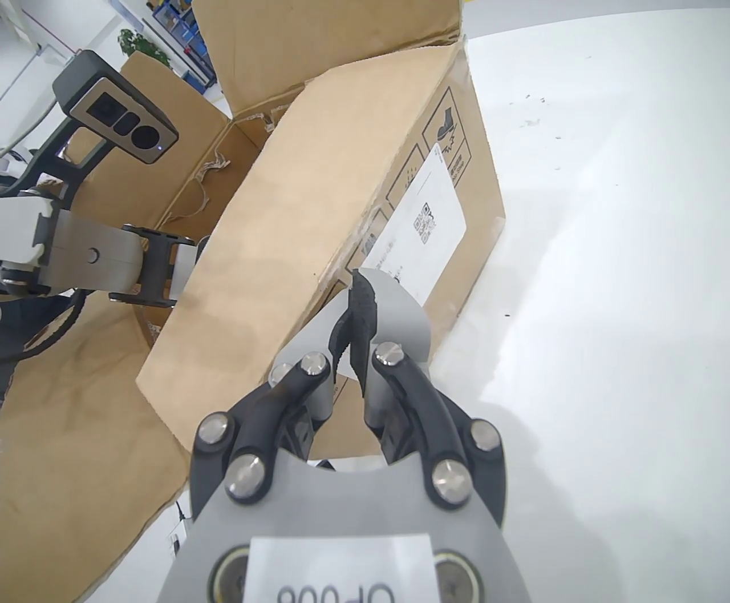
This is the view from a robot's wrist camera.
If I'm looking through this camera, how far away is the white label near (x=433, y=228)? [centimeters] Round it. Digits only.
16
Give me the difference in range between the spot at pixel (x=259, y=135) and the spot at pixel (x=468, y=199), the first being farther. [centimeters] Round it. Digits only.
14
Depth to the spot at pixel (x=307, y=333), please. [centimeters] Round it. Digits only.
10
